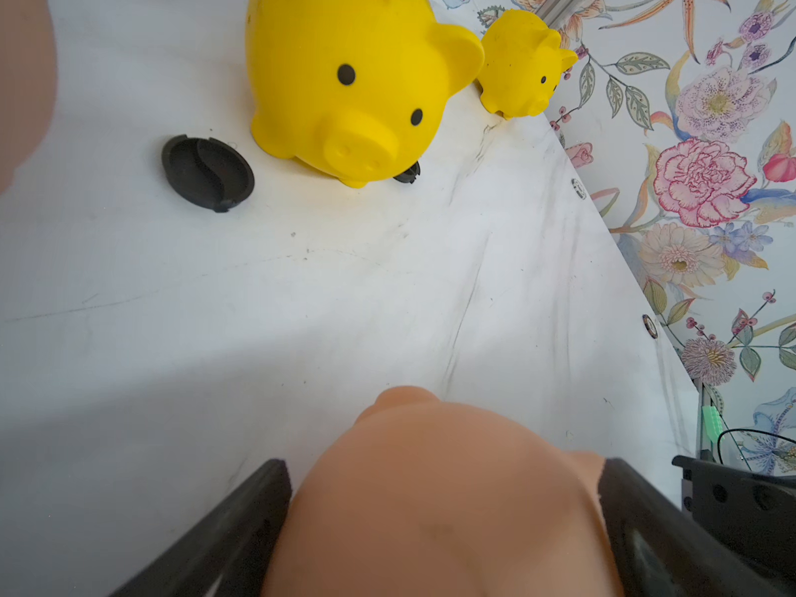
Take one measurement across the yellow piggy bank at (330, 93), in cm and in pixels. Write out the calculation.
Real span: about 9.6 cm
Edges: (253, 93), (454, 93)
Span in pixels = 454 - 253 = 201 px
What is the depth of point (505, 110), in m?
0.443
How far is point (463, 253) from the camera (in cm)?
27.6
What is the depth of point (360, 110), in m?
0.147
